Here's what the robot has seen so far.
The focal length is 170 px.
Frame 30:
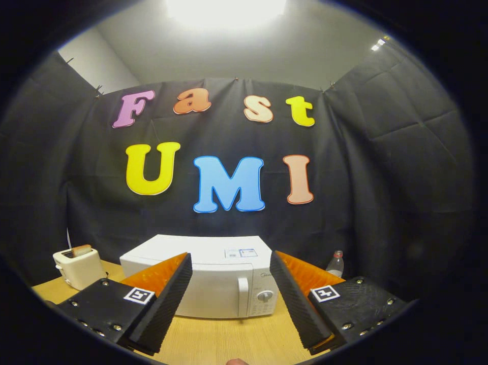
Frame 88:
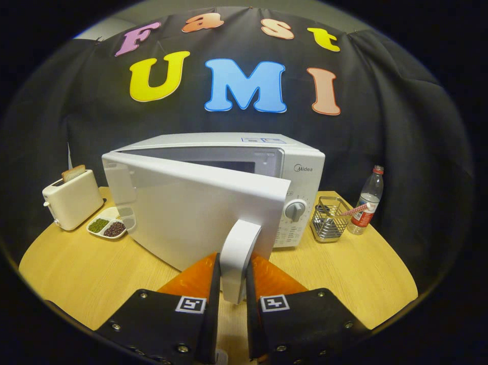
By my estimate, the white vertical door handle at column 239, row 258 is 112 mm from the camera.
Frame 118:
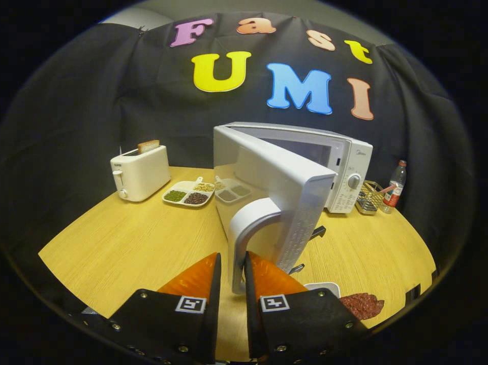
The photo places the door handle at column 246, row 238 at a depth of 118 mm.
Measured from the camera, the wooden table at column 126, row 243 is 295 mm away.
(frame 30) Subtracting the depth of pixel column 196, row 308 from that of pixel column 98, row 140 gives 384 mm.
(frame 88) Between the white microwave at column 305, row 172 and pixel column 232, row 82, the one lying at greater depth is pixel column 232, row 82.
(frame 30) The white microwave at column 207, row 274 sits 297 mm from the camera.
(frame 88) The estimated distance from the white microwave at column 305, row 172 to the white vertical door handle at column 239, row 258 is 192 mm.
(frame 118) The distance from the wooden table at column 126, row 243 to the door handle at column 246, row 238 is 348 mm.
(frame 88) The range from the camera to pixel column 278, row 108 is 637 mm.
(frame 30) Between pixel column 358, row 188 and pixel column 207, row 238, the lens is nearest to pixel column 207, row 238.
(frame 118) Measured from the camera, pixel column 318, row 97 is 681 mm away.
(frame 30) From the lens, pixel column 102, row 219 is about 618 mm away.
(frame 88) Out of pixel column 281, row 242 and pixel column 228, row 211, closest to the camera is pixel column 228, row 211.
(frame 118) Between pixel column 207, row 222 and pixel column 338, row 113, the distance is 851 mm.
